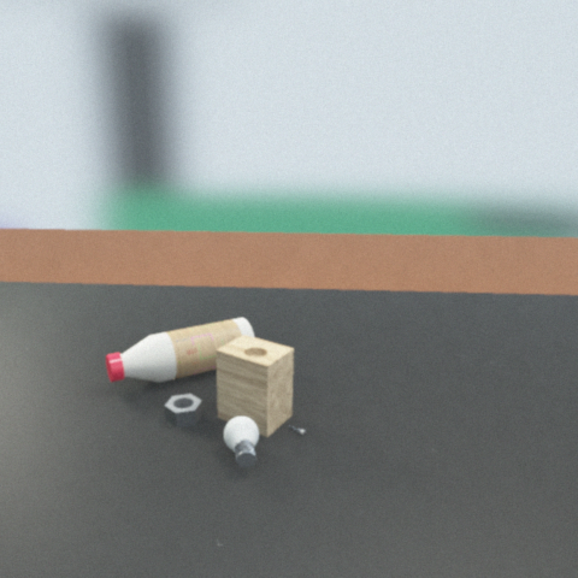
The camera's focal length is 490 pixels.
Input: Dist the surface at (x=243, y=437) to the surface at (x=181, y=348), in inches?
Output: 6.3
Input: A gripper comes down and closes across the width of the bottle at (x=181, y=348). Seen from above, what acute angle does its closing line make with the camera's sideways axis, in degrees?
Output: 58
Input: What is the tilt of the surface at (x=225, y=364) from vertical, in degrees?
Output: 0
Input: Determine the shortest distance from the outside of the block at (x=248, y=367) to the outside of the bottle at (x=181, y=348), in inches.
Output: 2.3
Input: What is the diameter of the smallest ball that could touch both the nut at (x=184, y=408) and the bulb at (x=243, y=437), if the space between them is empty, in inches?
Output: 1.8
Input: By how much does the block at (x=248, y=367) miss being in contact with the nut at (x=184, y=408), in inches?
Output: 0.7
